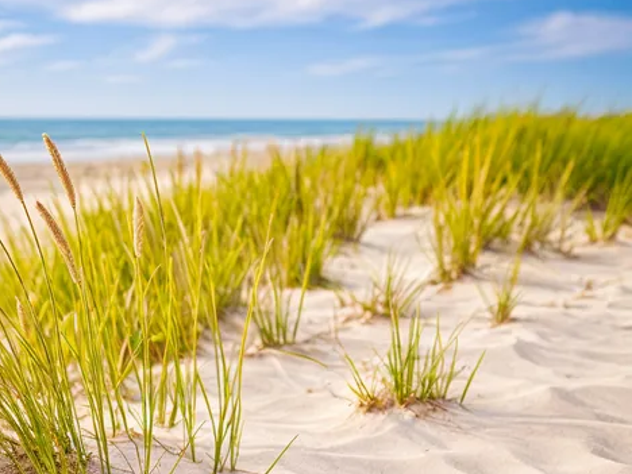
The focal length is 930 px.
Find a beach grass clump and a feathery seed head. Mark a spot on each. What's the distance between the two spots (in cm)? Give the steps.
Beach grass clump: pixel (412, 369), depth ≈ 182.0 cm
Feathery seed head: pixel (60, 241), depth ≈ 125.9 cm
Offset in the image plane ≈ 61.8 cm
Depth offset = 182.0 − 125.9 = 56.1 cm
Total distance = √(offset in the image plane² + depth offset²) = √(61.8² + 56.1²) = 83.5 cm
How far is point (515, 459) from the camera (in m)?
1.685
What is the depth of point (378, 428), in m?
1.813
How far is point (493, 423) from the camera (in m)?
1.824
